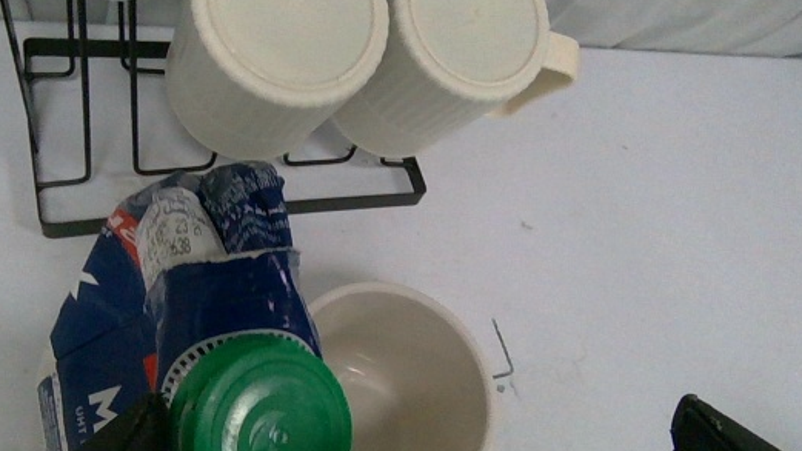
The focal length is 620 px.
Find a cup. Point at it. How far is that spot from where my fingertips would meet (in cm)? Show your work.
Where the fingertips would meet: pixel (407, 399), depth: about 10.2 cm
Cup: pixel (280, 36), depth: about 21.9 cm
Forward = object depth - fingertip depth = 21.9 - 10.2 = 11.7 cm
Right of the fingertips: about -3.5 cm
Down from the fingertips: about -10.5 cm
Straight-line distance = sqrt(forward^2 + right^2 + down^2) = sqrt(11.7^2 + (-3.5)^2 + (-10.5)^2) = 16.1 cm
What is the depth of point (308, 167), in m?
0.384
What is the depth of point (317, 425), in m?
0.098
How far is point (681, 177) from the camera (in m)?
0.501
